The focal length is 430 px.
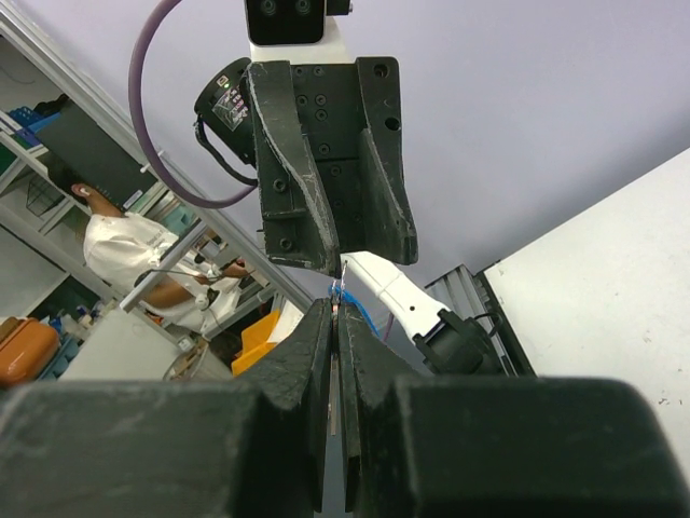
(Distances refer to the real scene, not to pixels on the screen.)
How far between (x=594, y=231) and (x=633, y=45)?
293 mm

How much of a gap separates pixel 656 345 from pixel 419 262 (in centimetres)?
43.3

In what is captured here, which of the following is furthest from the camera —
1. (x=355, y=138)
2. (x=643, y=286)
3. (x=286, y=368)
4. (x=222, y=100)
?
(x=643, y=286)

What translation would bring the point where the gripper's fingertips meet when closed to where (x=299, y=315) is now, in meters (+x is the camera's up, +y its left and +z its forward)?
(-0.117, 0.099, 0.847)

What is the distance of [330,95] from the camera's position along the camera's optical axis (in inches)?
8.76

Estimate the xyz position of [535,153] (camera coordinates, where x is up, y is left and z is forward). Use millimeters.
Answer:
(183, -340, 744)

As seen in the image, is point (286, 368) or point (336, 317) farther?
point (336, 317)

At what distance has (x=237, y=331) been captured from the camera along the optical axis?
5.036ft

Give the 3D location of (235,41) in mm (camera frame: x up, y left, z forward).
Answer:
(328, 163, 640)

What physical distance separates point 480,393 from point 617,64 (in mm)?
830

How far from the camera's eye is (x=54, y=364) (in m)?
2.24

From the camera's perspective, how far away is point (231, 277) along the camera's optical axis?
1.50m

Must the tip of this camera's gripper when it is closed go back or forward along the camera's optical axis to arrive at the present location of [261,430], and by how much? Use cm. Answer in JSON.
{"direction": "back", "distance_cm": 10.8}

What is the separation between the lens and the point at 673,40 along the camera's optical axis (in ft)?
2.14

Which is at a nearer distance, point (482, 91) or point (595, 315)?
point (595, 315)

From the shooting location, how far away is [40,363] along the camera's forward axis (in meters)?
2.09

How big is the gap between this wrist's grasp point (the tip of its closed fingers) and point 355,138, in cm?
11.2

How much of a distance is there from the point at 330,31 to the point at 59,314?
3000 mm

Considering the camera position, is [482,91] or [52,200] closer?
[482,91]

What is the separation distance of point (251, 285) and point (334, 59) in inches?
51.61

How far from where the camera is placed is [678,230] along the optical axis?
59.0cm

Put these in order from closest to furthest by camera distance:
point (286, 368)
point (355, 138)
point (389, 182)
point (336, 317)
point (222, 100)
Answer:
point (286, 368)
point (336, 317)
point (389, 182)
point (355, 138)
point (222, 100)

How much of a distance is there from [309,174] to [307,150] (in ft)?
0.06

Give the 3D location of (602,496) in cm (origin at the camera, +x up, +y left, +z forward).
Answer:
(-1.7, -1.8, 2.9)

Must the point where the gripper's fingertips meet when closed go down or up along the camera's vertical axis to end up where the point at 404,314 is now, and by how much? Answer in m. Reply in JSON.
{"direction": "down", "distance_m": 0.057}

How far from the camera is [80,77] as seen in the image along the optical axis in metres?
0.66

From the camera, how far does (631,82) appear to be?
682 millimetres
